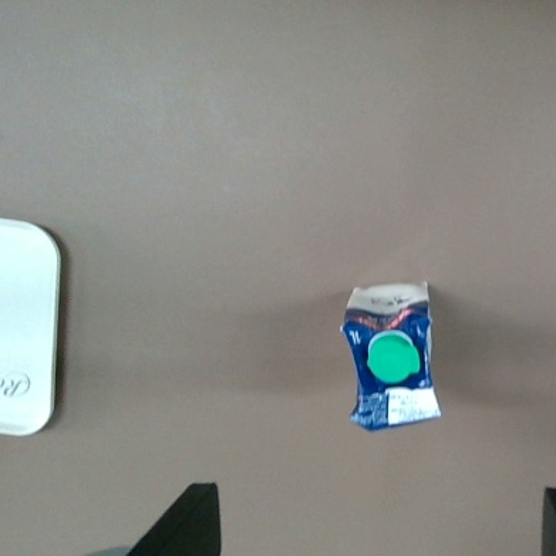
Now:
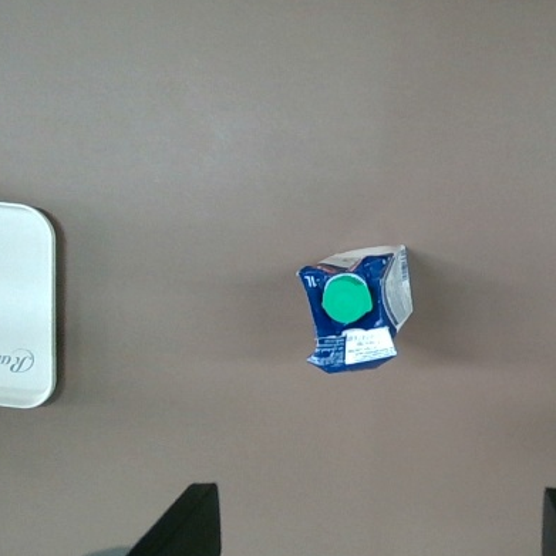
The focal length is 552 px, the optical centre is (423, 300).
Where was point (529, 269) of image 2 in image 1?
[550, 311]
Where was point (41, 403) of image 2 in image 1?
[37, 429]
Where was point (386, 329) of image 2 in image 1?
[431, 389]
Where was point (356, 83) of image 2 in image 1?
[386, 116]
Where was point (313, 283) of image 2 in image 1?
[357, 339]
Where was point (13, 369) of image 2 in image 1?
[7, 392]
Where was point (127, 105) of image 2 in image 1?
[144, 124]
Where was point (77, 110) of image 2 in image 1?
[90, 126]
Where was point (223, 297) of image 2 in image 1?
[238, 327]
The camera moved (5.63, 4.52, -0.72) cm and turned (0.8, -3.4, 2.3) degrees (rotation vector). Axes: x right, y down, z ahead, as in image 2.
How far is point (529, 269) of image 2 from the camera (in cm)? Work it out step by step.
Match in image 1: (550, 311)
Lens distortion: small
With the camera's turn undone = (550, 311) rotated by (-0.8, 3.4, -2.3) degrees = (586, 313)
Shift in x = 586 - 529 = 57 px
Pixels from centre = 586 - 423 = 163 px
Depth = (focal length * move right - pixels from centre * move ahead) / shift = (552 * 5.63 - 163 * (-0.72)) / 57 = (3107.76 - (-117.36)) / 57 = 3225.12 / 57 = 56.6 cm
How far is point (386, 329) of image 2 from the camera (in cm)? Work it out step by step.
Match in image 1: (431, 389)
Lens distortion: small
With the camera's turn undone = (431, 389) rotated by (-0.8, 3.4, -2.3) degrees = (468, 396)
Shift in x = 468 - 386 = 82 px
Pixels from centre = 468 - 423 = 45 px
Depth = (focal length * move right - pixels from centre * move ahead) / shift = (552 * 5.63 - 45 * (-0.72)) / 82 = (3107.76 - (-32.4)) / 82 = 3140.16 / 82 = 38.3 cm
